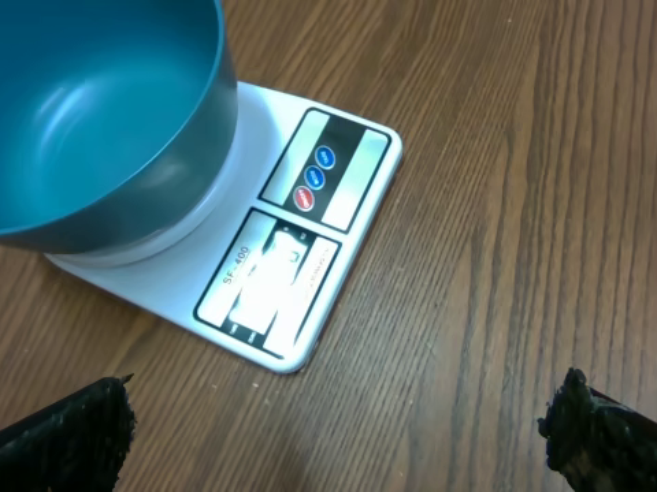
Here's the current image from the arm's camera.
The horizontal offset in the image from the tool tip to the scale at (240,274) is 2.2 inches left.
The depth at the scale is 9.3 inches.
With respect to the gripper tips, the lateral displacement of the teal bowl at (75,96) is 6.6 inches left.
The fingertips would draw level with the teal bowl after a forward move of 8.4 inches.
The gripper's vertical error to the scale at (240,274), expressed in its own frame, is 1.7 inches down.
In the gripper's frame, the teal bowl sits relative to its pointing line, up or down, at 1.4 inches up.
